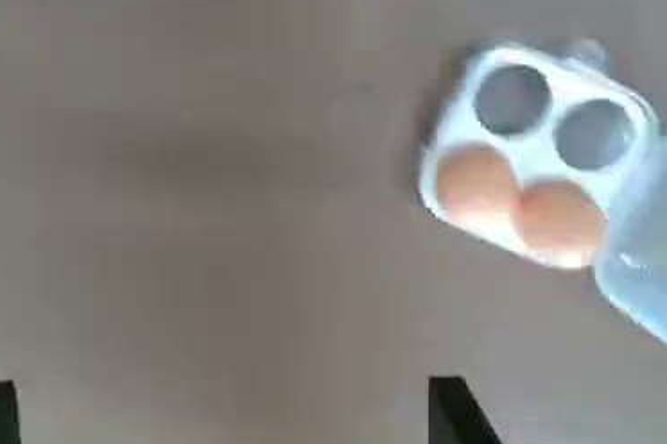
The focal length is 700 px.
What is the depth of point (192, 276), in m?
0.455
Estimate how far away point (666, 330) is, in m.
0.343
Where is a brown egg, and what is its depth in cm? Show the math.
Location: (562, 224)
Opposite edges: (526, 190), (593, 257)
Apparent size = sqrt((593 - 526)^2 + (257 - 190)^2) = 95 px
Physical size: about 5.0 cm
Distance from the camera = focal length * physical size / apparent size = 700 * 5.0 / 95 = 36.8 cm
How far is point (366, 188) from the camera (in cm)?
42.3
